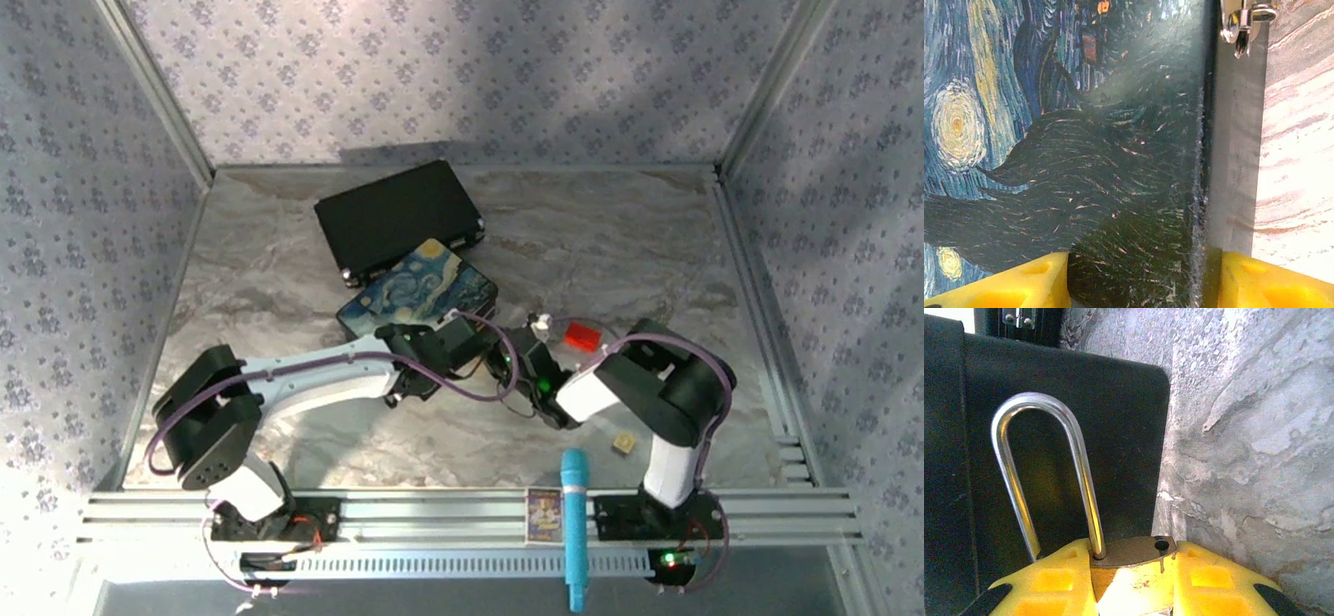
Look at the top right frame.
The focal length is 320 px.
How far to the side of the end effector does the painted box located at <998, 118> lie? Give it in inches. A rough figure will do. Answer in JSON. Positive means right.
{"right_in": -2}
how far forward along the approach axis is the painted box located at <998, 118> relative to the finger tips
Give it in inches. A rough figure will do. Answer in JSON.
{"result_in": 1}
